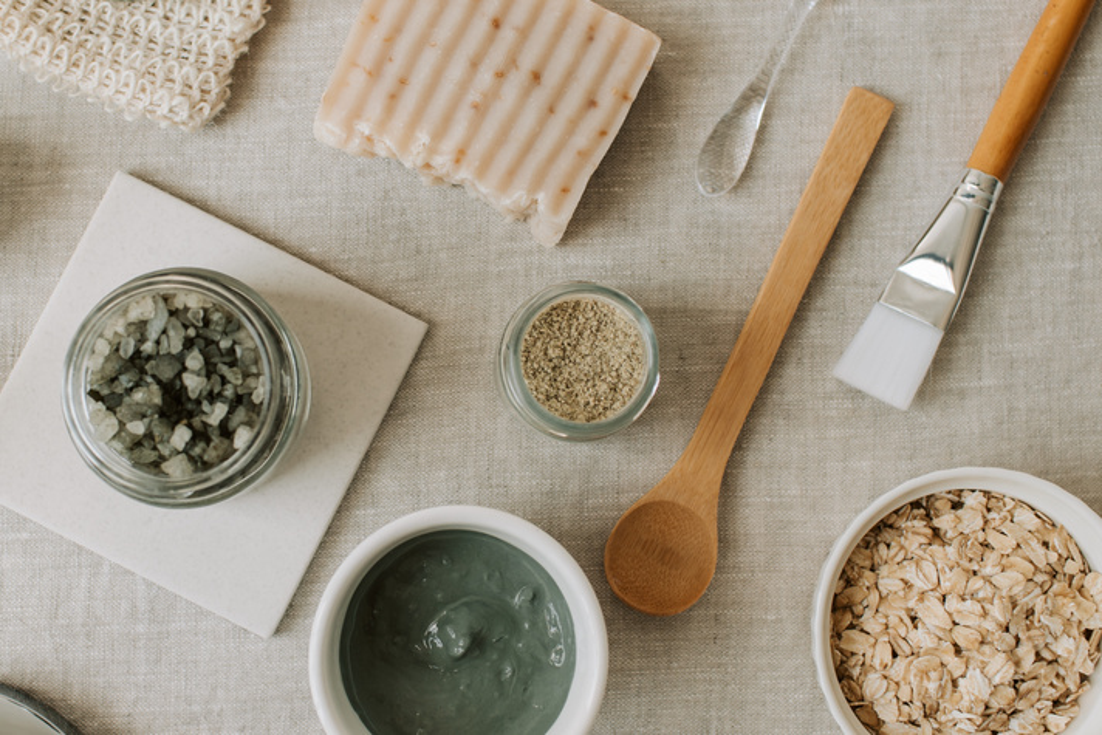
Operator: The bamboo spoon located at (694,483): less than 20 centimetres from camera? Answer yes or no.
Robot: no
Operator: Find the distance between the salt in glass jar located at (263,401) and the camera. Measure in cm. Number only.
Robot: 28.1
Operator: Report the depth value at the metal brush ferrule. Measure in cm. Number only.
Robot: 31.3
Operator: what is distance of the wooden spoon handle located at (787,282) to the camera
Measure in cm. Number only.
Robot: 31.7
Operator: distance from camera to the surface at (314,174), in cm? Number only.
Robot: 32.1
Operator: Give me the range from the camera to the surface at (901,118). Measure in cm. Number only.
Robot: 32.5
